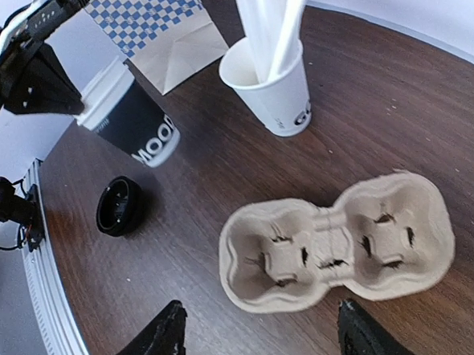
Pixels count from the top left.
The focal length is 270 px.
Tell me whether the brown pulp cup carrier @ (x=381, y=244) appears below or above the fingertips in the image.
above

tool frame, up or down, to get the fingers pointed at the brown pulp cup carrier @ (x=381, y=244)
down

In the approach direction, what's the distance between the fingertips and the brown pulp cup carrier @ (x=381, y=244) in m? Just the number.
0.13

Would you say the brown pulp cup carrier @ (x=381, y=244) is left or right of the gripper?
right

